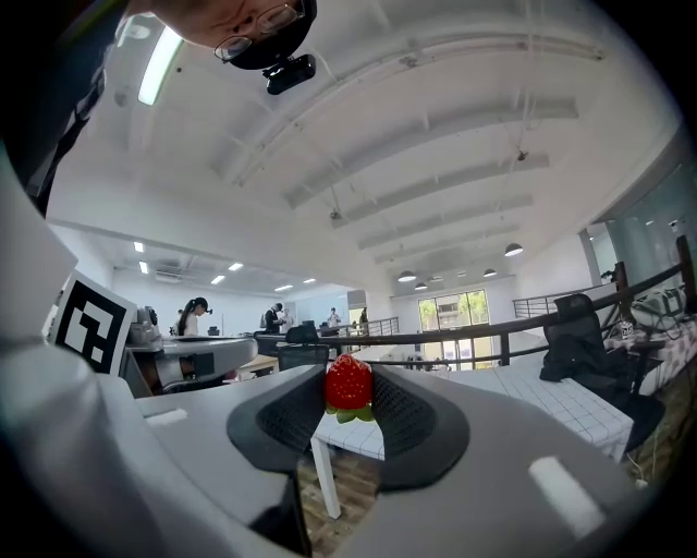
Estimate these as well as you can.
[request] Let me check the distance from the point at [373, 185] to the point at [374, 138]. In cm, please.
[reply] 113.2 centimetres.
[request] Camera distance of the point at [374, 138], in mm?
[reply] 2013 millimetres.
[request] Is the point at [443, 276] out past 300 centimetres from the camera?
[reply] Yes.
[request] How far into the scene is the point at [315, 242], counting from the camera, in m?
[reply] 3.881 metres.
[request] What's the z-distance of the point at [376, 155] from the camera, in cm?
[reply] 222.2 centimetres.
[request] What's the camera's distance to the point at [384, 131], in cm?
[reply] 188.1 centimetres.
